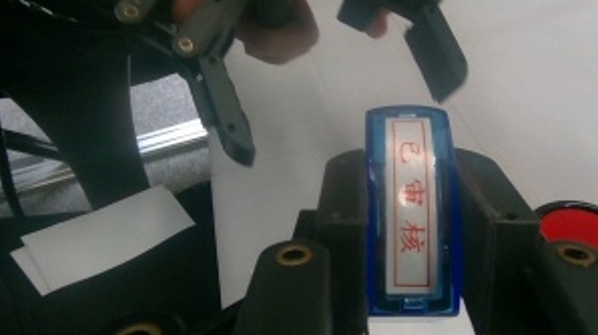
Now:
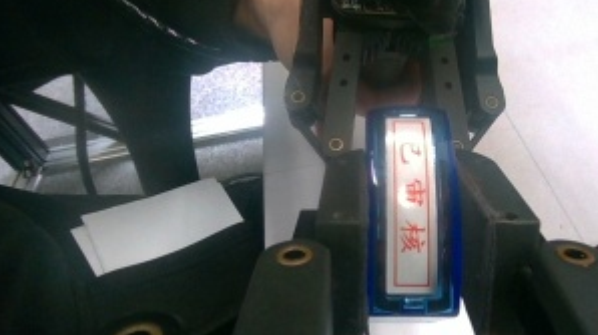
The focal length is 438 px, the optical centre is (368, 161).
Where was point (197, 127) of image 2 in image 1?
[150, 140]
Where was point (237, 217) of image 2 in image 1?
[189, 221]
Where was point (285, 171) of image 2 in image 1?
[233, 170]
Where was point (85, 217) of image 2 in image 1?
[25, 238]
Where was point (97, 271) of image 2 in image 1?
[42, 291]
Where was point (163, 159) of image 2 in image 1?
[109, 172]
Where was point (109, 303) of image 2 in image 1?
[58, 322]
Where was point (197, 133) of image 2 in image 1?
[151, 146]
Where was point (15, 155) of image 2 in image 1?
out of view
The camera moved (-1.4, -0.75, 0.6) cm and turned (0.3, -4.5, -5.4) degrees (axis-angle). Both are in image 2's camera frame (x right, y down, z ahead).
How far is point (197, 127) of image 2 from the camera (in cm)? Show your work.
Same point in image 1: (150, 140)
Lens distortion: small
Corrected for the turn = (150, 140) rotated by (-0.3, 4.5, 5.4) degrees = (194, 125)
Parallax in x = 194 - 197 = -3 px, too small to triangulate
Depth by eye ~ 148.9 cm
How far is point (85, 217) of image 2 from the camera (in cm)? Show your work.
Same point in image 1: (25, 238)
Lens distortion: small
Corrected for the turn = (25, 238) rotated by (-0.3, 4.5, 5.4) degrees = (72, 207)
Parallax in x = 72 - 85 = -13 px
Pixels from centre = 72 - 368 = -296 px
Depth = (focal length * move right - pixels from centre * move ahead) / parallax = (438 * (-1.4) - (-296) * 0.6) / (-13) = (-613.2 - (-177.6)) / (-13) = -435.6 / (-13) = 33.5 cm
